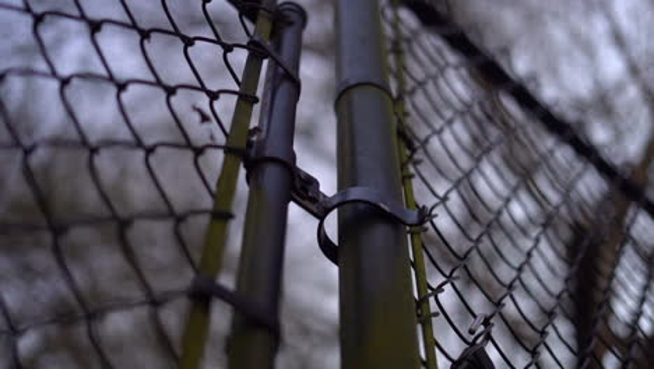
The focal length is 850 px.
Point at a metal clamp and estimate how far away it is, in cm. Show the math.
Pixel: (330, 203)
Edges: (245, 160), (422, 224)
Size in the image = √((422 − 245)² + (224 − 160)²) = 188 px
True size ≈ 15.6 cm
Distance = focal length × true size ÷ size in the image = 850 × 15.6 ÷ 188 = 70.5 cm
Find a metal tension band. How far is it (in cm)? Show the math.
Pixel: (369, 200)
Edges: (319, 224), (425, 207)
Size in the image = √((425 − 319)² + (224 − 207)²) = 107 px
True size ≈ 8.8 cm
Distance = focal length × true size ÷ size in the image = 850 × 8.8 ÷ 107 = 69.9 cm
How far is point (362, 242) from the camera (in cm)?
68.1
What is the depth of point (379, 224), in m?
0.690
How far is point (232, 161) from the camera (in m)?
0.666
